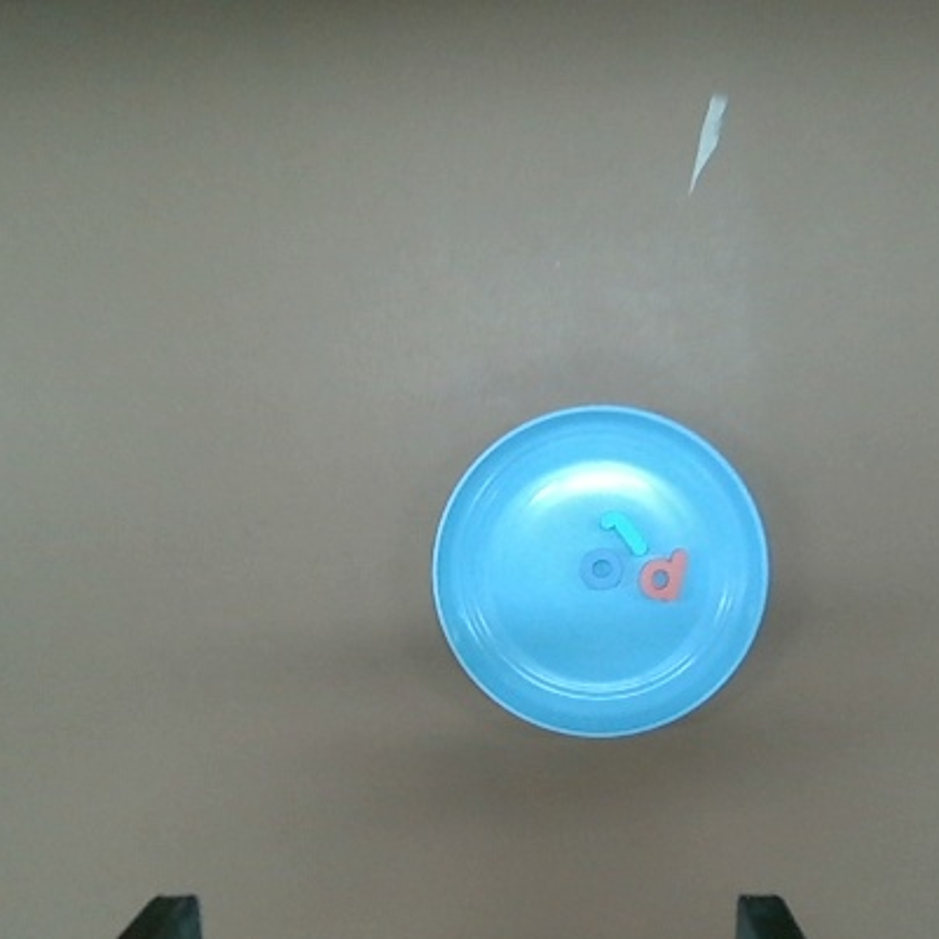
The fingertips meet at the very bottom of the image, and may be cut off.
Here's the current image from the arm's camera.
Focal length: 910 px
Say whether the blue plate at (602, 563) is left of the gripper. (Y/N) N
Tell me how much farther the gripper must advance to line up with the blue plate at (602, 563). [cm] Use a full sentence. Depth-wise, along the approach, the blue plate at (602, 563) lies in front of the fingers by 38.8 cm.
